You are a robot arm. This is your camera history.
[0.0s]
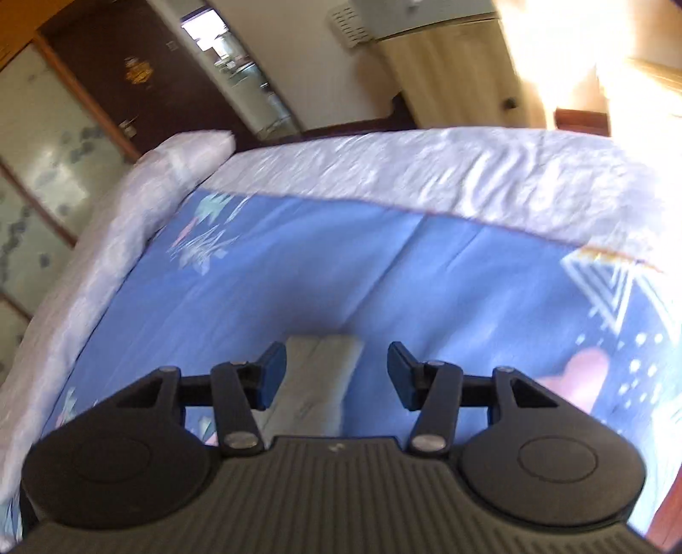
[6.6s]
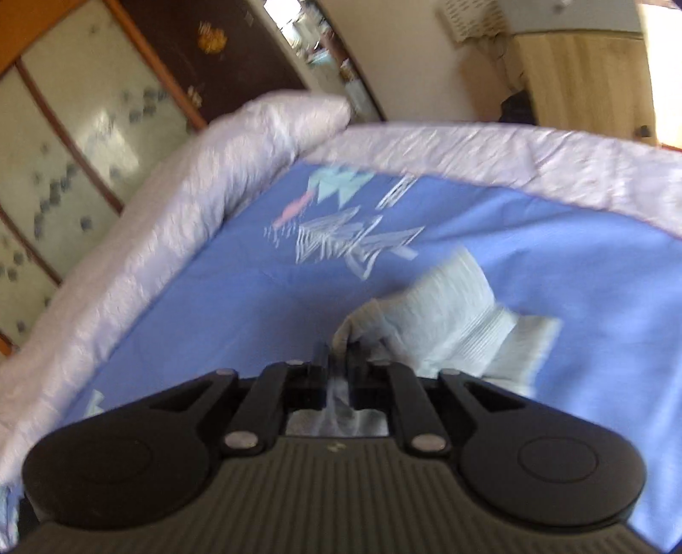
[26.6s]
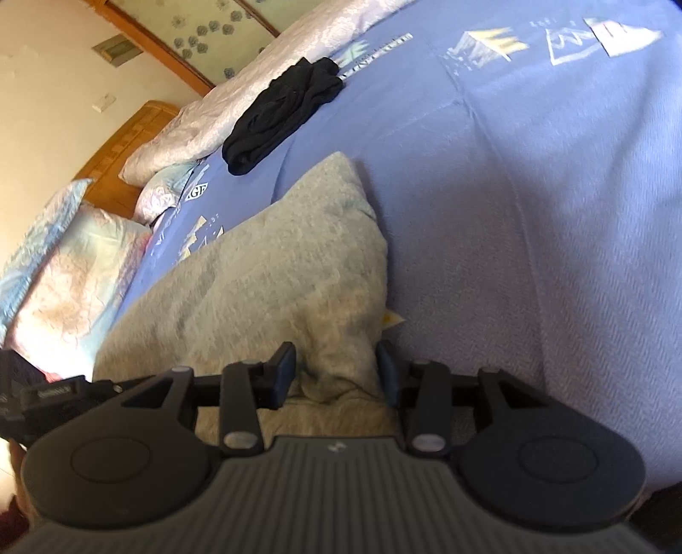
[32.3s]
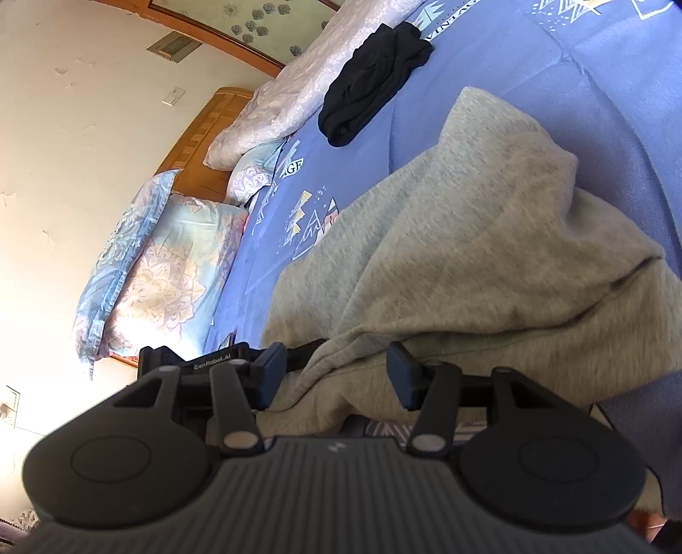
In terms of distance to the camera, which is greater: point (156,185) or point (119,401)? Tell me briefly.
Point (156,185) is more distant.
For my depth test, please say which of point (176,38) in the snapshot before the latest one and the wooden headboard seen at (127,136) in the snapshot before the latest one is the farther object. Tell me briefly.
Point (176,38) in the snapshot before the latest one is further away.
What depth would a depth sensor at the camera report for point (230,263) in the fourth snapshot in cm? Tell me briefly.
Estimated at 101.1 centimeters.
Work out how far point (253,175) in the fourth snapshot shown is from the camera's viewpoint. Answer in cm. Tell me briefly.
Roughly 112.8 centimeters.
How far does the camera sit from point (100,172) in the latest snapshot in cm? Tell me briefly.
Estimated at 139.0 centimeters.
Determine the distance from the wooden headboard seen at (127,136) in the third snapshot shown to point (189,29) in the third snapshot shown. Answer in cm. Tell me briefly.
About 104.9 centimeters apart.
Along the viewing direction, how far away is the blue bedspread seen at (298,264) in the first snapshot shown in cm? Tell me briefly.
Somewhere near 31.5 centimeters.
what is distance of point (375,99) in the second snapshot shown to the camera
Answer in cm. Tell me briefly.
160.0 centimeters.
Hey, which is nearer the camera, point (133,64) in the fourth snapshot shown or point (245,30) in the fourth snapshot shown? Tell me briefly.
Point (133,64) in the fourth snapshot shown sits closer.
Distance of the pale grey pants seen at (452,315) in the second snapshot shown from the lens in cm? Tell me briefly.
Somewhere near 14.2 centimeters.
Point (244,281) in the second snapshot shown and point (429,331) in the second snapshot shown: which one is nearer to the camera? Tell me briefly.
Looks like point (429,331) in the second snapshot shown.
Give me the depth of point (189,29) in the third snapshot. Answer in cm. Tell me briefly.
161.7 centimeters.
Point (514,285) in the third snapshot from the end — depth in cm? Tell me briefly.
It's about 18.4 centimeters away.
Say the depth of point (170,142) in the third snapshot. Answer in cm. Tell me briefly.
Estimated at 109.8 centimeters.
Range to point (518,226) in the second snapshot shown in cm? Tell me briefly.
About 20.8 centimeters.
